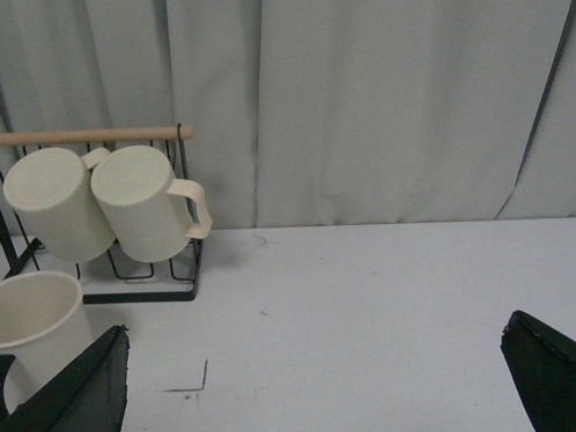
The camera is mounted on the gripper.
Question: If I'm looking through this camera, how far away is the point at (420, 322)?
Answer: I'd say 48.0 centimetres.

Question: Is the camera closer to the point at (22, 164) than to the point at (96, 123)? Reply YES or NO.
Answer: YES

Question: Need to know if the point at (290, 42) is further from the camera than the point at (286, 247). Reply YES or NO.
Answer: NO

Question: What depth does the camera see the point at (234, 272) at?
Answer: 54.8 centimetres from the camera.

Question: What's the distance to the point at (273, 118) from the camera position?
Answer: 52.7 centimetres.

